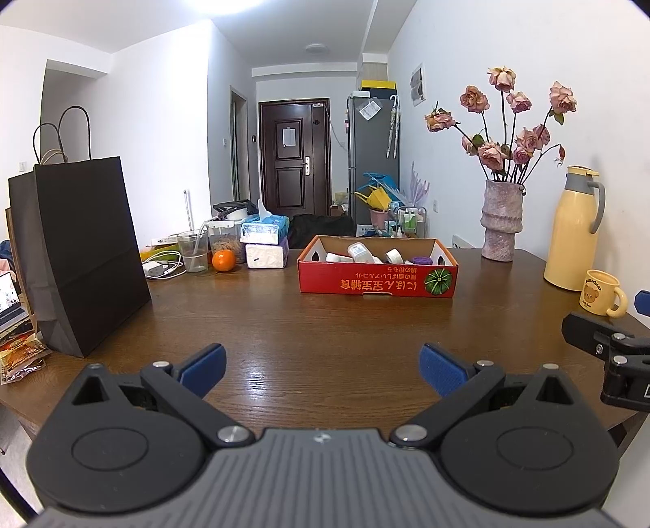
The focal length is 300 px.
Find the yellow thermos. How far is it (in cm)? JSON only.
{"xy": [573, 234], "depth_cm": 55.9}
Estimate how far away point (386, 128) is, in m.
3.060
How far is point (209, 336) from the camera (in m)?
0.482
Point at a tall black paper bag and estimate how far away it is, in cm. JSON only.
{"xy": [81, 259], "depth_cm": 40.0}
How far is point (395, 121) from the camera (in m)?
3.014
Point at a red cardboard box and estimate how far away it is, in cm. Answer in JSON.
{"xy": [378, 280], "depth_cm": 60.8}
